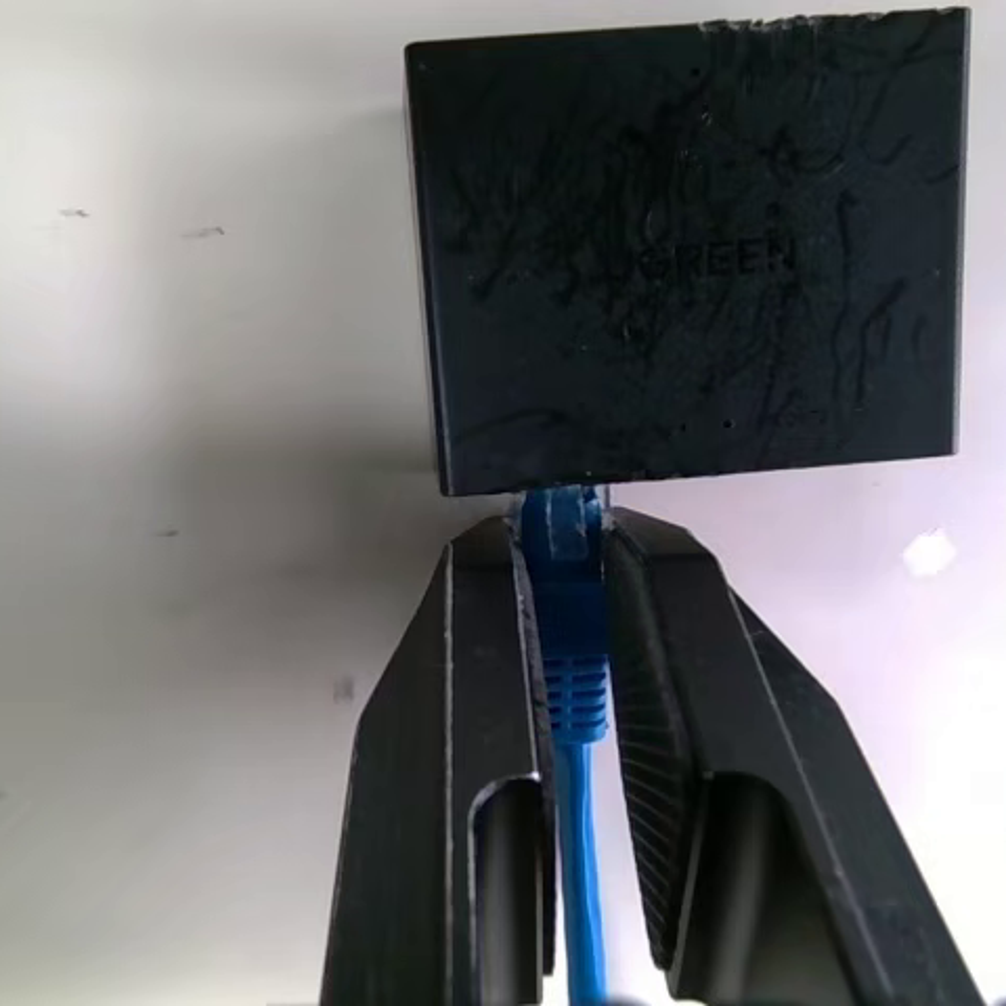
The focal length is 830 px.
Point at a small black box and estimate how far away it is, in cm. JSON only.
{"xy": [686, 242], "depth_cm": 7.1}
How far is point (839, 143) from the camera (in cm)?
6.9
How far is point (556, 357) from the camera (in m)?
0.07
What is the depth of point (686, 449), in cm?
7.6
